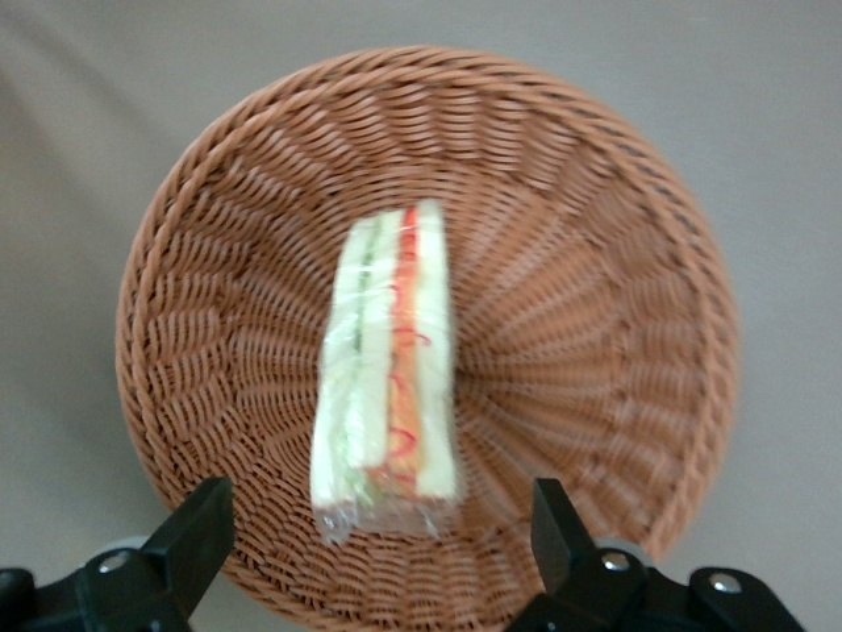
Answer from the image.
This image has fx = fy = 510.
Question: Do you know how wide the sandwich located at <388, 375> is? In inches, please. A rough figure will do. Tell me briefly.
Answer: To fit around the sandwich located at <388, 375>, the fingers should spread 2 inches.

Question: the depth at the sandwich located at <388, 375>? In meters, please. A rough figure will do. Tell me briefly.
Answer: From where the picture was taken, the sandwich located at <388, 375> is about 0.19 meters away.

